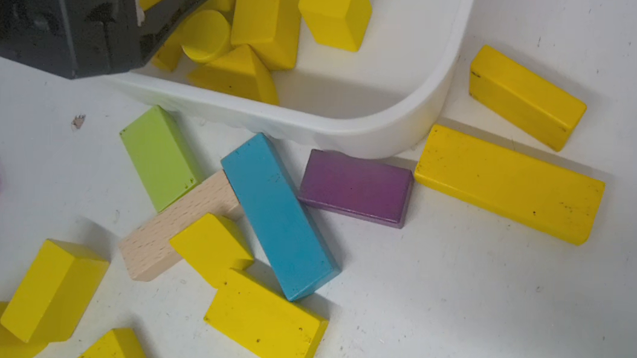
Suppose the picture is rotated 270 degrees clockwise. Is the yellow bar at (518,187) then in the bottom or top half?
top
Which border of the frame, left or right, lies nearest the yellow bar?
right
